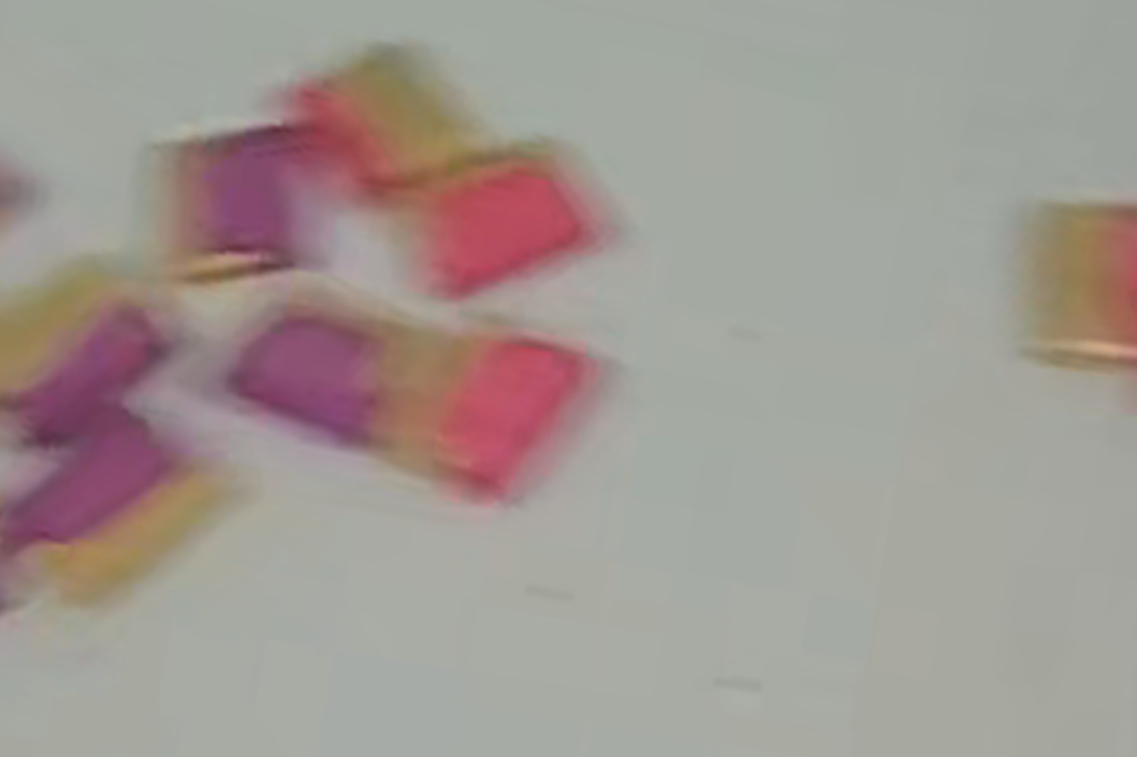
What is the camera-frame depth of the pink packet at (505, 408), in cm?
52.2
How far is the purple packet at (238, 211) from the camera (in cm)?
54.8
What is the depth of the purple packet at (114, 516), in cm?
51.1
